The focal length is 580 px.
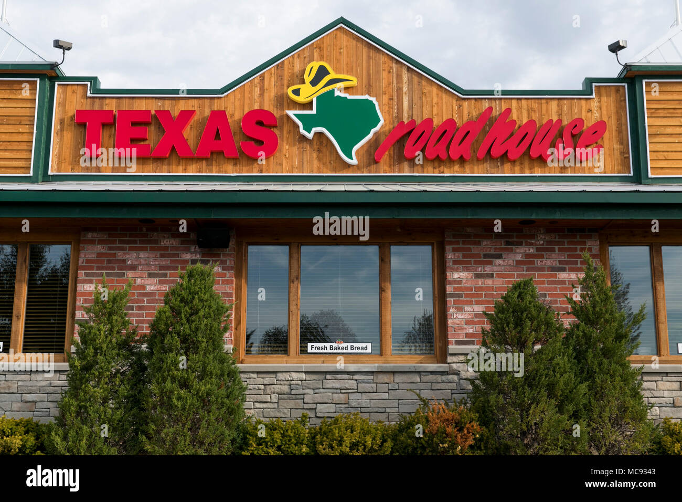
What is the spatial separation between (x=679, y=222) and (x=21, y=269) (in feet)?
30.8

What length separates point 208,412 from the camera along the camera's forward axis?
6668 mm

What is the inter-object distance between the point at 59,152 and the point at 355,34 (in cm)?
503

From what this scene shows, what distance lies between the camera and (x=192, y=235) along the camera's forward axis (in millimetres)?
8359

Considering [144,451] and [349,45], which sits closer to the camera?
[144,451]

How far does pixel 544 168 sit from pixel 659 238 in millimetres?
1920

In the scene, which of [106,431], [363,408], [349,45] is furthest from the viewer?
[349,45]

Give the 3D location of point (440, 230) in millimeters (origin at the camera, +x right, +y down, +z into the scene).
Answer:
(1451, -301, 8477)

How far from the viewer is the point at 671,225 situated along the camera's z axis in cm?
833

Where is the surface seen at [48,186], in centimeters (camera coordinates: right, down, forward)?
(-427, -95, 852)

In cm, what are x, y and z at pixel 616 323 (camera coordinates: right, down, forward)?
(335, 88, 710)

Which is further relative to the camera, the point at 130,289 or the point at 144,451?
the point at 130,289

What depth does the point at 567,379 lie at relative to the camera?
6.73 metres

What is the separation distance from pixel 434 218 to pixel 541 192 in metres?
1.41

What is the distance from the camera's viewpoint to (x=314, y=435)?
721 cm

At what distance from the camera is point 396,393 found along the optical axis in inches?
312

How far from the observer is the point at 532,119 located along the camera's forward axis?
9.20 m

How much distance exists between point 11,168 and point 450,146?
22.3ft

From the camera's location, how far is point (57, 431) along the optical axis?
6531 millimetres

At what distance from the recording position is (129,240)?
8344 mm

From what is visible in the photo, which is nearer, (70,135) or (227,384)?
(227,384)

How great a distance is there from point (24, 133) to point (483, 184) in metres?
7.14

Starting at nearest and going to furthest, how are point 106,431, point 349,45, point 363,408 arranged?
point 106,431 < point 363,408 < point 349,45
